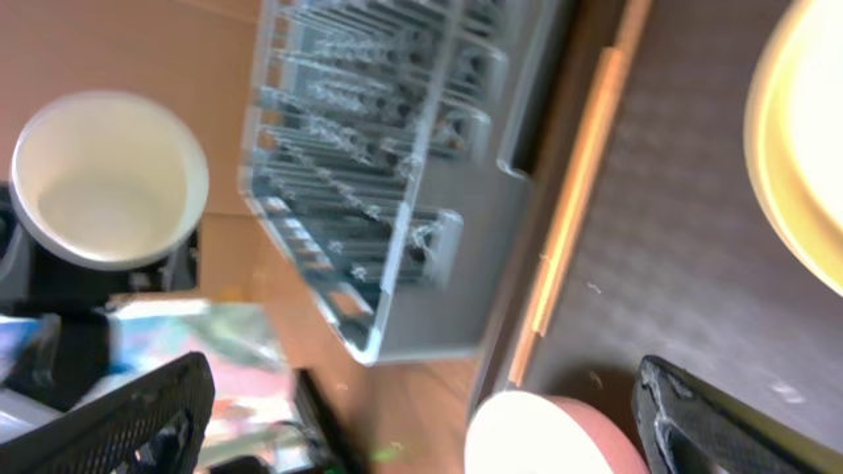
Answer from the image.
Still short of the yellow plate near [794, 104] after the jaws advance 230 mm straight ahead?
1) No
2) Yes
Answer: 1
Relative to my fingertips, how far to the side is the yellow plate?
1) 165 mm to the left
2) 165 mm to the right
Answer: 2
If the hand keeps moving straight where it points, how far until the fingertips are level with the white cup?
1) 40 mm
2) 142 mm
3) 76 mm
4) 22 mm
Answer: 2
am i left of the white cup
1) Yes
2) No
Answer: 2
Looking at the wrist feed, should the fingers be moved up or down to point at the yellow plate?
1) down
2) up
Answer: 2
